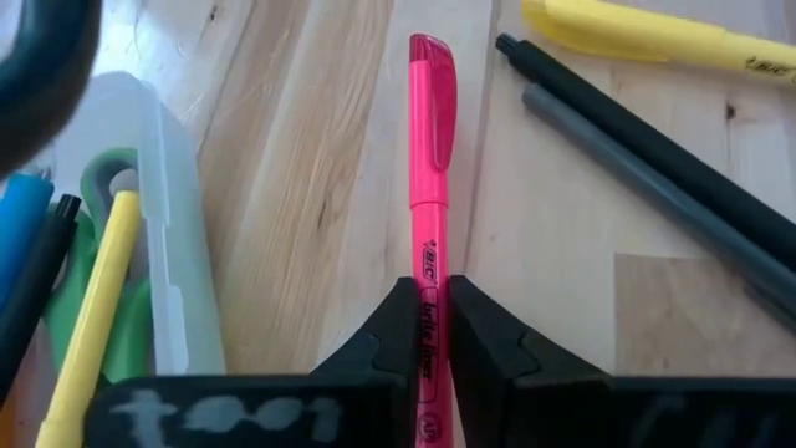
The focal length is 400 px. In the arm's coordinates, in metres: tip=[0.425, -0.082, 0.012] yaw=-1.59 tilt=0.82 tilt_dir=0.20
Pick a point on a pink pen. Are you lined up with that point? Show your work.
Pink pen: at (429, 149)
Where the gripper would land if lowered vertically: (446, 313)
Gap right in the picture ≈ 0.001 m
Gap up in the picture ≈ 0.039 m
Picture right, in the arm's axes = (cos(yaw), sin(yaw)) = (cos(-1.59), sin(-1.59)) = (-0.019, -1.000)
Picture up, in the arm's axes = (-sin(yaw), cos(yaw)) = (1.000, -0.019)
Move = gap right × picture right + gap up × picture up = 0.001 × (-0.019, -1.000) + 0.039 × (1.000, -0.019) = (0.039, -0.002) m
Target = tip + move = (0.425, -0.082) + (0.039, -0.002) = (0.464, -0.084) m
Length of the move = √(0.039² + (-0.002)²) = 0.039 m
Lined up (within 0.02 m)? 0.039 ≥ 0.02, so no
